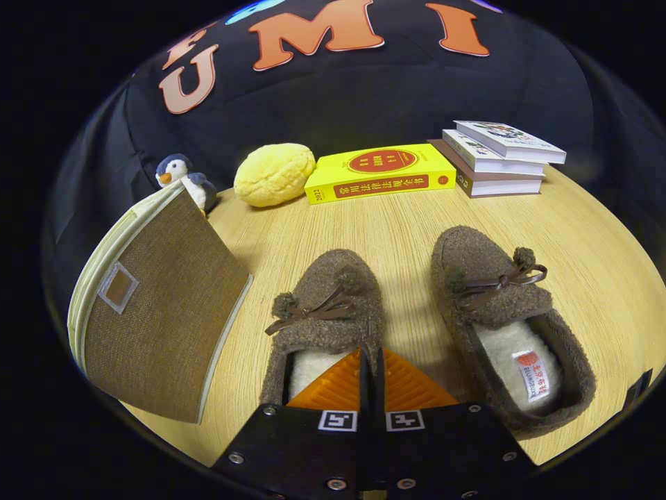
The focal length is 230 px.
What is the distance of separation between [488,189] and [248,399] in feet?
1.54

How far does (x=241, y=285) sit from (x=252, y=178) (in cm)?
23.2

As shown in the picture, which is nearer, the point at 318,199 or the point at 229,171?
the point at 318,199

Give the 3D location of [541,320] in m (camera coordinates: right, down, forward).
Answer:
(0.141, 0.056, 0.100)

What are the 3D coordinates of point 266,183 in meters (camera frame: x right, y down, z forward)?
(-0.126, -0.137, 0.389)

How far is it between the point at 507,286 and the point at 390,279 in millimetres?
132

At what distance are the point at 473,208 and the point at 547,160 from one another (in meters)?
0.21

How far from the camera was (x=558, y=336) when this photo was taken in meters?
0.08

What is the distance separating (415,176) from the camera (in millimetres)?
353

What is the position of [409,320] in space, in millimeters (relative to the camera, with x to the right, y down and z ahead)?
(68, 74, 189)

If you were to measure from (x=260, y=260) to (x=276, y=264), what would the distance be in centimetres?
3.3

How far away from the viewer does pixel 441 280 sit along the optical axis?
6.32 inches

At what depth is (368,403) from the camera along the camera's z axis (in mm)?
76

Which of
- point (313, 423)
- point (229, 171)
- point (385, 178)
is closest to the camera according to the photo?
point (313, 423)

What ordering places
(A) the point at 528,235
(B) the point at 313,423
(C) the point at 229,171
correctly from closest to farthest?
1. (B) the point at 313,423
2. (A) the point at 528,235
3. (C) the point at 229,171

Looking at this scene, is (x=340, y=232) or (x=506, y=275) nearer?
(x=506, y=275)

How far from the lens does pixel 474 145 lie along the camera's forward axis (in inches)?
13.09

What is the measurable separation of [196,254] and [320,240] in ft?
0.56

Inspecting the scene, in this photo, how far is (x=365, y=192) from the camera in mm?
388

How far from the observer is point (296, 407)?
6.9 cm

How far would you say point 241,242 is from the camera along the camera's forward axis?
376 millimetres

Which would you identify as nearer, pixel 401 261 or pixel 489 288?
pixel 489 288

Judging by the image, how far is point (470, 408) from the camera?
5.2cm
